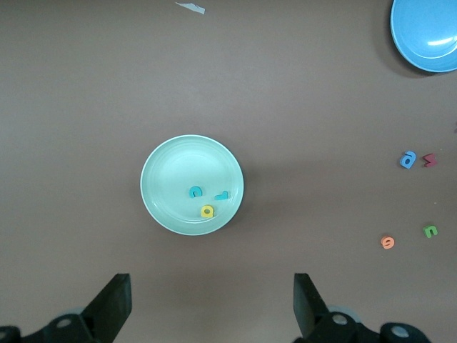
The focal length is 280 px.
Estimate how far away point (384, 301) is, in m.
0.62
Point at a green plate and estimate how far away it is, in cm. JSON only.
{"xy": [188, 161], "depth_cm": 54.4}
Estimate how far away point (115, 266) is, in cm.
58.5
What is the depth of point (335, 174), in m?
0.56
